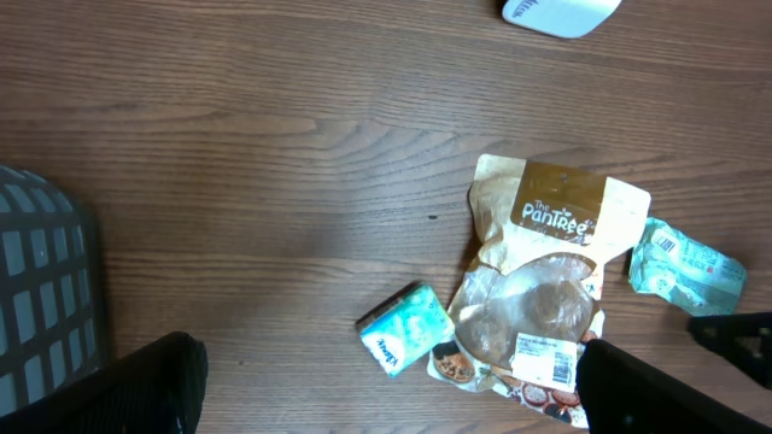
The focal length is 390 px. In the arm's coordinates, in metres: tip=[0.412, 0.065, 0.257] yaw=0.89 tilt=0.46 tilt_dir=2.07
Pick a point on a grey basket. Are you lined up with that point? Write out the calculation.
Grey basket: at (52, 306)
Spot straight below the gripper: (333, 244)
Gap right in the picture: about -0.174 m
Gap up in the picture: about -0.028 m
Picture right, in the arm's axes = (cos(yaw), sin(yaw)) = (cos(0.89), sin(0.89)) = (0.629, 0.777)
Picture up, in the arm's axes = (-sin(yaw), cos(yaw)) = (-0.777, 0.629)
Move = gap right * picture right + gap up * picture up = -0.174 * (0.629, 0.777) + (-0.028) * (-0.777, 0.629) = (-0.088, -0.153) m
New position = tip + move = (0.412, 0.065) + (-0.088, -0.153) = (0.324, -0.088) m
Distance to move = sqrt((-0.088)^2 + (-0.153)^2) = 0.177 m
Lined up (within 0.02 m)? 0.177 >= 0.02, so no
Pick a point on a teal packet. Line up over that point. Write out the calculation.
Teal packet: at (682, 271)
Spot straight below the gripper: (333, 244)
Gap right in the picture: about 0.355 m
Gap up in the picture: about -0.027 m
Picture right, in the arm's axes = (cos(yaw), sin(yaw)) = (cos(0.89), sin(0.89)) = (0.629, 0.777)
Picture up, in the arm's axes = (-sin(yaw), cos(yaw)) = (-0.777, 0.629)
Move = gap right * picture right + gap up * picture up = 0.355 * (0.629, 0.777) + (-0.027) * (-0.777, 0.629) = (0.244, 0.259) m
New position = tip + move = (0.412, 0.065) + (0.244, 0.259) = (0.656, 0.324) m
Distance to move = sqrt(0.244^2 + 0.259^2) = 0.356 m
Lined up before moving (within 0.02 m)? 0.356 >= 0.02, so no
